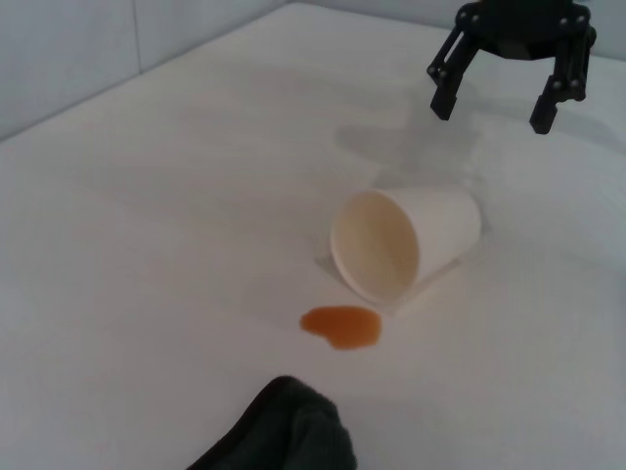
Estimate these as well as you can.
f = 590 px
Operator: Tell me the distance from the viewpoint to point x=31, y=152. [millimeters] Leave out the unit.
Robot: 500
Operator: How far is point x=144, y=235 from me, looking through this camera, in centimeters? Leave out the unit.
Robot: 41.7
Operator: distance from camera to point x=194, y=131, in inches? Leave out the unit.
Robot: 21.7
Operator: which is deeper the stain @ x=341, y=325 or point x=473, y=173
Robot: point x=473, y=173
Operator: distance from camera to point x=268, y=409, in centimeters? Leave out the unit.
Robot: 28.4
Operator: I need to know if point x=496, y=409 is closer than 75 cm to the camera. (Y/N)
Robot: Y
